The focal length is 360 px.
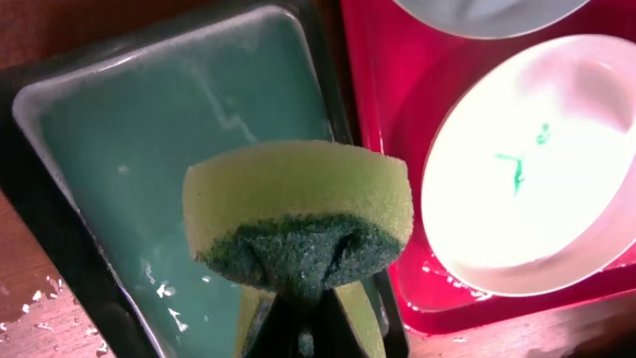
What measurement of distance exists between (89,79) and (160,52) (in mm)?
44

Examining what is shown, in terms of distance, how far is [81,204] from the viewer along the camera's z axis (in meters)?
0.224

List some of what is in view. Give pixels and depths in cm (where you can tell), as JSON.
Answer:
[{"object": "dark green tray", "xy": [167, 131], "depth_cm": 21.7}, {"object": "white plate", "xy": [538, 165], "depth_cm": 25.8}, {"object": "wooden table", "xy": [25, 305], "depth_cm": 25.1}, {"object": "yellow-green sponge", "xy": [299, 210]}]

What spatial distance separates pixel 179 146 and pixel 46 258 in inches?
5.11

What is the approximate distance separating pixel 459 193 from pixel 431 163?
38 mm

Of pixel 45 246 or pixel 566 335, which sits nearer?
pixel 45 246

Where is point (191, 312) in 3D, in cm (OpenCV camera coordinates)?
(-9.4, 9.9, 26.2)

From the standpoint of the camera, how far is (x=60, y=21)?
7.76 inches

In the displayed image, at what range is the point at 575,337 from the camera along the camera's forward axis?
33.0cm

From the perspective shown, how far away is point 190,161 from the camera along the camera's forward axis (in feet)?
0.737

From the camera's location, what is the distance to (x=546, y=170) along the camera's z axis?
0.260m

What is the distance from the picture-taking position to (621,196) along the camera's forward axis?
0.900 ft

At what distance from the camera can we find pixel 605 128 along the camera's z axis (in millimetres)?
254

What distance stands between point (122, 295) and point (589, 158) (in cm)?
35.0

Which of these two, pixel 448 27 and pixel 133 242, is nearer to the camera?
pixel 448 27

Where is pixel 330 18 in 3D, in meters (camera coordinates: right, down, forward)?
(0.007, -0.096, 0.211)

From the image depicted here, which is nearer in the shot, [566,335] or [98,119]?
[98,119]

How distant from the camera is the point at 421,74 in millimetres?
228
